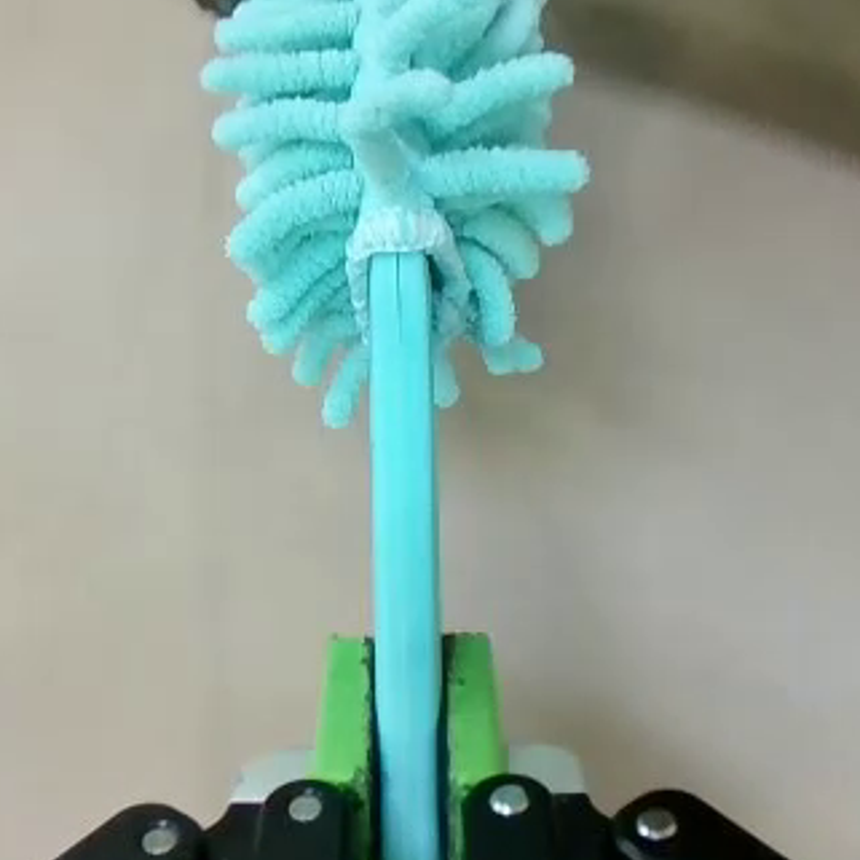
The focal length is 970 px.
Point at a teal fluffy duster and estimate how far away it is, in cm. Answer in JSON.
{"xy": [387, 62], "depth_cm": 14.4}
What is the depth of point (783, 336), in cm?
29.0
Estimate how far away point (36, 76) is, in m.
0.414
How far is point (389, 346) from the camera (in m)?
0.140
